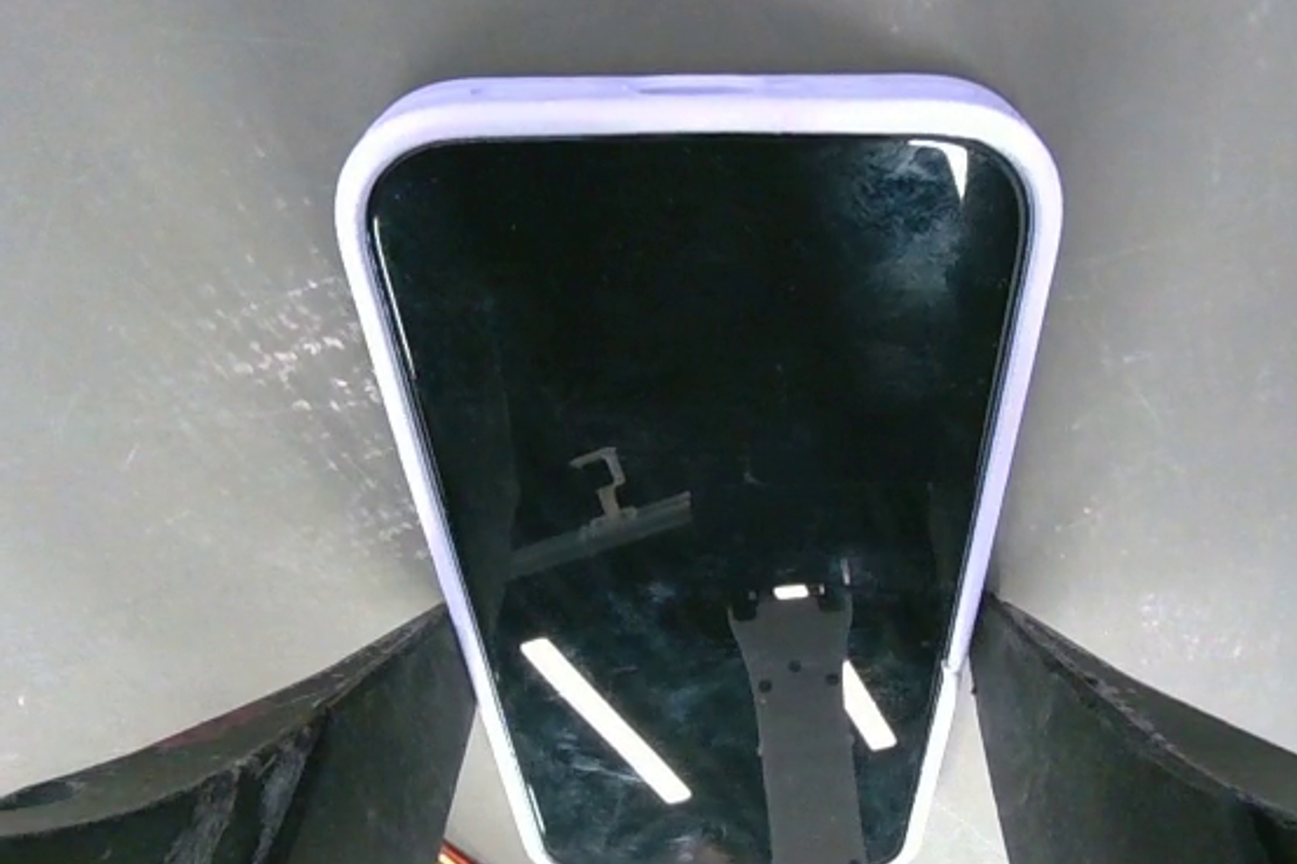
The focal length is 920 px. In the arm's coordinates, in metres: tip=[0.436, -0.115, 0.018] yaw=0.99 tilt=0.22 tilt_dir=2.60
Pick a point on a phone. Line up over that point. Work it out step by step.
Phone: at (705, 326)
Where the gripper would land: (726, 616)
Error right in the image ≈ -0.002 m
Error up in the image ≈ 0.057 m
Image right, in the arm's axes = (cos(yaw), sin(yaw)) = (cos(0.99), sin(0.99)) = (0.549, 0.836)
Image up, in the arm's axes = (-sin(yaw), cos(yaw)) = (-0.836, 0.549)
Move = error right × image right + error up × image up = -0.002 × (0.549, 0.836) + 0.057 × (-0.836, 0.549) = (-0.049, 0.030) m
Target = tip + move = (0.436, -0.115) + (-0.049, 0.030) = (0.387, -0.085) m
Distance to move = √((-0.049)² + 0.030²) = 0.057 m
Lined up before moving (within 0.02 m)? 0.057 ≥ 0.02, so no
